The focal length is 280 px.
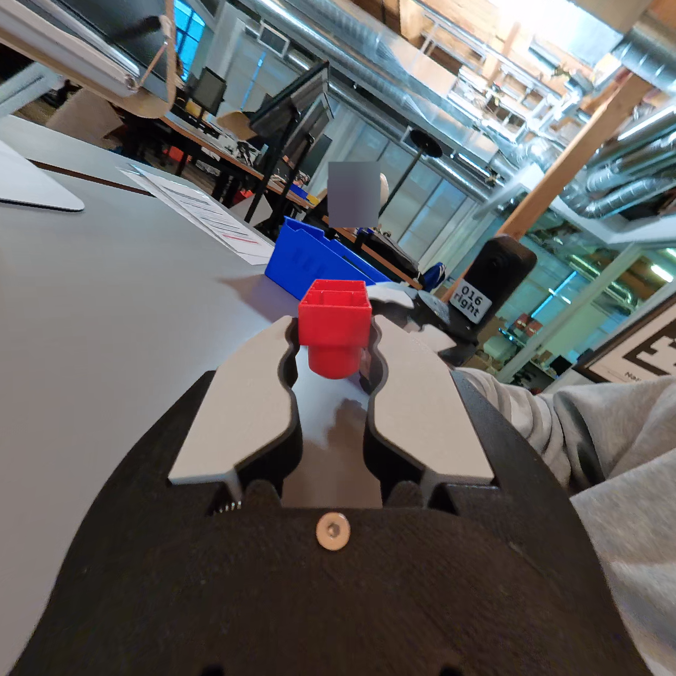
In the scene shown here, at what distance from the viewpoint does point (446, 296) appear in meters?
2.799

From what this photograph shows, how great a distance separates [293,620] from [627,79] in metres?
3.601

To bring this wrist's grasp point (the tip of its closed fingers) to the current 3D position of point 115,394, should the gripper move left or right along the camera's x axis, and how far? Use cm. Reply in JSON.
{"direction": "left", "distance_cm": 13.1}

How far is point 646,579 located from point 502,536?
0.912ft

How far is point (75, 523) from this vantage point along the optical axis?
0.380 ft

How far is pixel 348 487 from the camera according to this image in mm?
218

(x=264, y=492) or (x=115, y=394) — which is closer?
(x=264, y=492)

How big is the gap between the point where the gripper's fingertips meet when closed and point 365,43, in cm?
556.2

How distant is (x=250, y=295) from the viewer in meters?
0.394

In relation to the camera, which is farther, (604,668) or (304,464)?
(304,464)

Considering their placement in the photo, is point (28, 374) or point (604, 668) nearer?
point (604, 668)

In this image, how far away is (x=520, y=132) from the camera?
3427mm

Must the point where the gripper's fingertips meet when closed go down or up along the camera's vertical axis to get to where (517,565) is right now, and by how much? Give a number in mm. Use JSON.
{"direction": "down", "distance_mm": 46}

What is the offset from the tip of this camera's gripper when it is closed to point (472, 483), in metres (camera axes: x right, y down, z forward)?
(0.031, 0.041, -0.083)

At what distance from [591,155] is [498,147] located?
2.594 m

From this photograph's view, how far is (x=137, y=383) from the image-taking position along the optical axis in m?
0.184

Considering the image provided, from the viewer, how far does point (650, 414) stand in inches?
11.85

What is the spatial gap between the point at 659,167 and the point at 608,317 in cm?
212.8

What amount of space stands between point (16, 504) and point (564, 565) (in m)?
0.177

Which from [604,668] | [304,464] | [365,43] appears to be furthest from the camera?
[365,43]

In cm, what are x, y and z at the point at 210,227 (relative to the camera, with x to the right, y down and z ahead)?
(-23.8, -20.6, 52.9)

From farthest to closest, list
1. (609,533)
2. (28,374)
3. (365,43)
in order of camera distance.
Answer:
(365,43) → (609,533) → (28,374)

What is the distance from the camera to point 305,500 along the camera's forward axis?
18.7 centimetres

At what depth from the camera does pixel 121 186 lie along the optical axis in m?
0.438

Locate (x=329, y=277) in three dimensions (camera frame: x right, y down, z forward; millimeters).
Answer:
(-13, -99, 461)

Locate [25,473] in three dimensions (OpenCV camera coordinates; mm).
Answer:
(-131, 57, 119)

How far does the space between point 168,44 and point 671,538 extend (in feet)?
2.065
